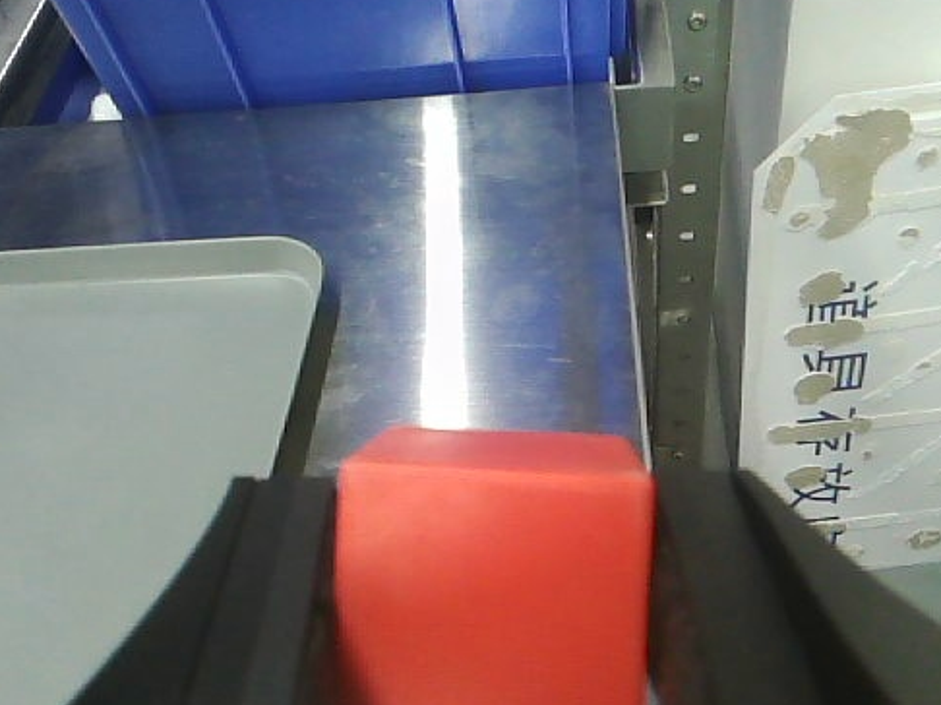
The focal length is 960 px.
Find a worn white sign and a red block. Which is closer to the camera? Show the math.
Worn white sign: at (907, 312), depth ~ 94.9 cm
Red block: at (496, 591), depth ~ 9.9 cm
Compare the depths: 9.9 < 94.9
Closer: red block
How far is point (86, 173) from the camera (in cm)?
56.2
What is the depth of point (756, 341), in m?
0.965
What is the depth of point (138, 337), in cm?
45.2
